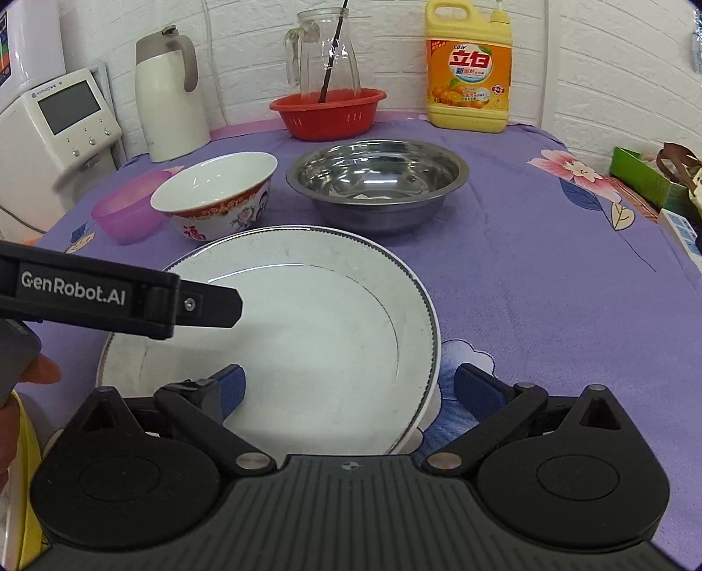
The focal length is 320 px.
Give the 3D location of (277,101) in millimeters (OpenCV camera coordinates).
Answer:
(-121, -302, 468)

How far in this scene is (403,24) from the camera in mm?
444

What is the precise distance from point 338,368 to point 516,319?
105 millimetres

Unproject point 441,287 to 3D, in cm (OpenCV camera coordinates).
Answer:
(5.5, 0.1, 19.7)

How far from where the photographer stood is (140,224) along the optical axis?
26.3 cm

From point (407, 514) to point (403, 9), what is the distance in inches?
25.84

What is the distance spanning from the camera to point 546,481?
4.3 cm

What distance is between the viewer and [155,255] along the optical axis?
0.25m

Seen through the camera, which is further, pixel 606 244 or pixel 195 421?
pixel 606 244

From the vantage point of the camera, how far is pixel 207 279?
0.20m

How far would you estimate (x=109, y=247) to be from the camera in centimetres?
27.8

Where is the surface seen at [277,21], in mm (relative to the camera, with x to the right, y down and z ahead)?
(-137, -486, 446)

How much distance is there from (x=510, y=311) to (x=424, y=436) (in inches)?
3.67

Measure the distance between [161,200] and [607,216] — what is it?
1.365 ft

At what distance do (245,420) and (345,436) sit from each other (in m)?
0.05

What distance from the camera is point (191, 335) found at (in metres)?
0.17

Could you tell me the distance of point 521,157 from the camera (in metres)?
0.37

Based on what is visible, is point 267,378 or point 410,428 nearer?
point 410,428

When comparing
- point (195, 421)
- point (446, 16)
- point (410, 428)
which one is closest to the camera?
point (195, 421)

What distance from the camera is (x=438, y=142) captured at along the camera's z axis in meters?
0.41

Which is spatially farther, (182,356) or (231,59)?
(231,59)

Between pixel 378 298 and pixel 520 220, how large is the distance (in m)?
0.16

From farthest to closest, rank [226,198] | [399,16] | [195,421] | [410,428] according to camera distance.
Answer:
[399,16] > [226,198] > [410,428] > [195,421]
